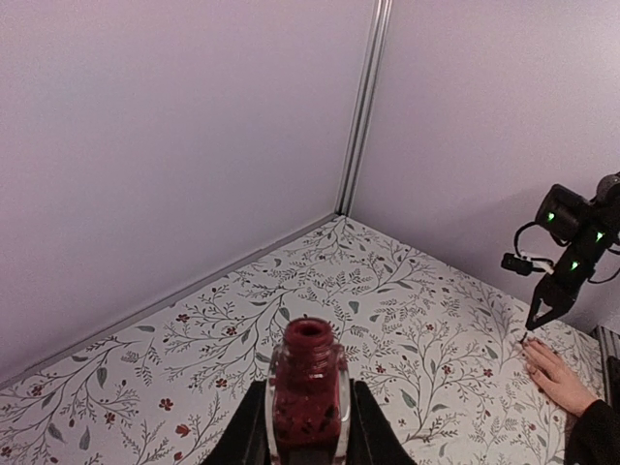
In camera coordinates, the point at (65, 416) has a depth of 26.7 centimeters.
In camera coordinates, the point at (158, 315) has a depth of 44.3 centimeters.
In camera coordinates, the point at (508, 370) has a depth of 43.1 centimeters.
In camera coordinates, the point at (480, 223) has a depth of 67.3 centimeters.
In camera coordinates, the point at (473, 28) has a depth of 54.5 centimeters.
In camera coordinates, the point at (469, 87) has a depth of 59.8 centimeters.
